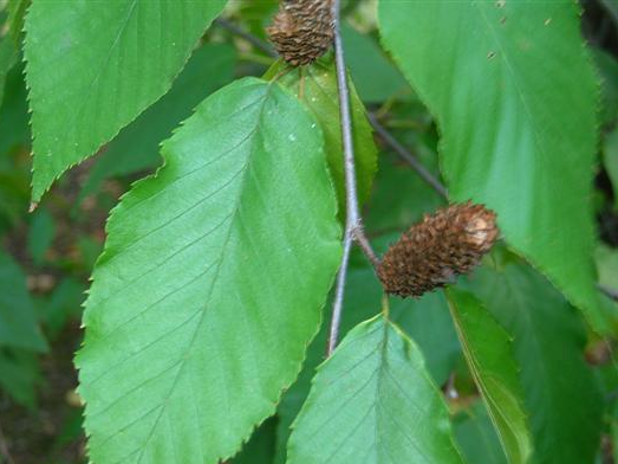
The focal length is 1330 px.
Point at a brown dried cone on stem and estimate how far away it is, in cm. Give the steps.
Pixel: (438, 250)
Endpoints: (382, 283), (494, 213)
Size in the image = sqrt((494 - 382)**2 + (283 - 213)**2) = 132 px
Physical size ~ 2.5 cm
Depth = focal length * physical size / size in the image = 1330 * 2.5 / 132 = 25.2 cm
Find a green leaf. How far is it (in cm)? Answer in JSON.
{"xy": [550, 378], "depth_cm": 35.4}
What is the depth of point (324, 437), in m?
0.24
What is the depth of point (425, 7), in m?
0.25
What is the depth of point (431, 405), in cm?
24.0
